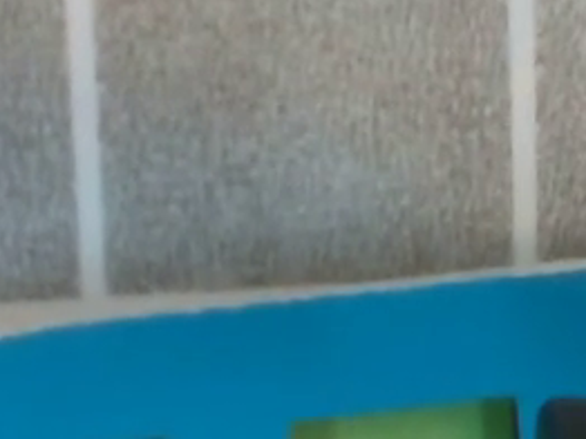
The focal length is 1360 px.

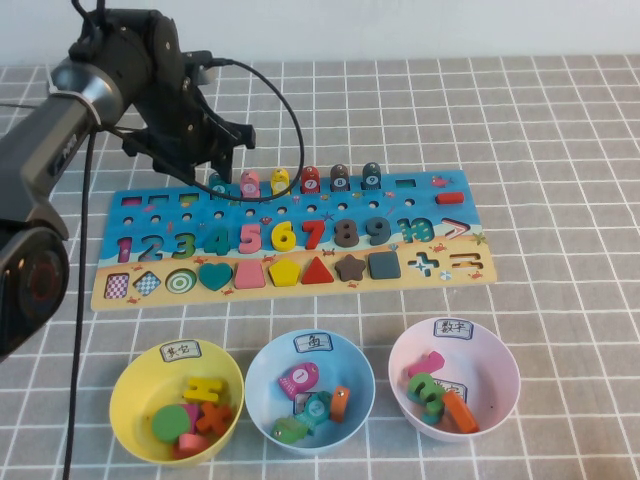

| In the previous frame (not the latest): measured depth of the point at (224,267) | 15.3 centimetres. |
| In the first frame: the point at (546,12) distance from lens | 15.5 centimetres. |
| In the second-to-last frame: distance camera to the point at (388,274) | 15.2 centimetres. |
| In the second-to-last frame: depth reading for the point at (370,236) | 15.3 centimetres. |
